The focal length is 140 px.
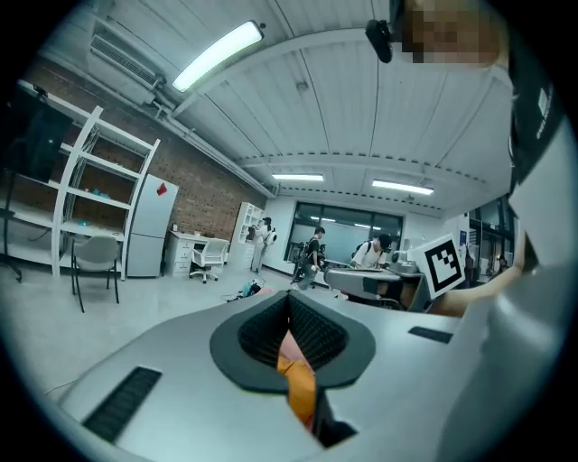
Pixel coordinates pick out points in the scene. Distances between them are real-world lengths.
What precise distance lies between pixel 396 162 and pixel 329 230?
2945mm

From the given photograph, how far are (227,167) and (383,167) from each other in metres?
3.381

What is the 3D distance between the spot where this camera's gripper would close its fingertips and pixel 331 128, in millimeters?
2395

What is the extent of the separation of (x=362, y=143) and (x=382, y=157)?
0.504 m

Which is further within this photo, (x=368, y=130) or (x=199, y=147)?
(x=199, y=147)

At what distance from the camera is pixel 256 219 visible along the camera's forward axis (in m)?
4.405

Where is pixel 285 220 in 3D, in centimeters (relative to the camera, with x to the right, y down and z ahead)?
(-2.7, -21.5, 478.9)

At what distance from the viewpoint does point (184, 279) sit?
2.005m

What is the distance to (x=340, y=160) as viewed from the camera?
2.303 meters

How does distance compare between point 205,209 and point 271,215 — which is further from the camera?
point 271,215

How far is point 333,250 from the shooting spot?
4.353m

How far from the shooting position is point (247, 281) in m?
2.894

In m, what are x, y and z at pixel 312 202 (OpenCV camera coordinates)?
(0.880, -0.838, 4.628)

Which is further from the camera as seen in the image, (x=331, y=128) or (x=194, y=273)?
(x=194, y=273)

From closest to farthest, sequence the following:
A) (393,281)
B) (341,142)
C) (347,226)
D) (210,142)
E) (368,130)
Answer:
1. (393,281)
2. (368,130)
3. (341,142)
4. (210,142)
5. (347,226)

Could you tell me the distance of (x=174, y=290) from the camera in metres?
1.583

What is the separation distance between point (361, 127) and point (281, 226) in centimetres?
375.7

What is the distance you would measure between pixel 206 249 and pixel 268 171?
2664 millimetres

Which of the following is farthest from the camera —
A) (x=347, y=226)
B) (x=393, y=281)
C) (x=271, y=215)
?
(x=271, y=215)

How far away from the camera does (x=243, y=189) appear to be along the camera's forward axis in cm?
395.8

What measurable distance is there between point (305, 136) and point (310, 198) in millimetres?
2553

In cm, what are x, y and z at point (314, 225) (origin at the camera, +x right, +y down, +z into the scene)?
(97.9, -5.5, 467.5)

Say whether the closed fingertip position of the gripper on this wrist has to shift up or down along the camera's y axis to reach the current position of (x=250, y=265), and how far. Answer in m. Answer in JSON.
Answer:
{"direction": "down", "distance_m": 1.105}

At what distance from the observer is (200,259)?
2147 millimetres

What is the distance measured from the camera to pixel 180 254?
2024 mm

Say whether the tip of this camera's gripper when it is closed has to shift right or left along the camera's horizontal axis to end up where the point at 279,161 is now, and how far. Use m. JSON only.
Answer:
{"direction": "left", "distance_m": 0.161}

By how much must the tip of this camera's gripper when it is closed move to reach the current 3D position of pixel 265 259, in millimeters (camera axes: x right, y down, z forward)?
(-736, 1107, 4596)
